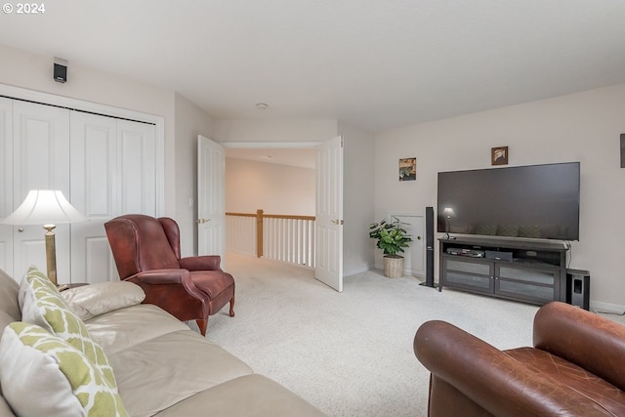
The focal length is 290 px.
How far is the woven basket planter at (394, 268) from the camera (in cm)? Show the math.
Opposite edges: (392, 256), (392, 278)
Real size ≈ 31.9 cm
Size in pixels = 278 − 256 = 22 px
Distance from the camera = focal length × real size ÷ size in pixels = 290 × 31.9 ÷ 22 = 420.5 cm
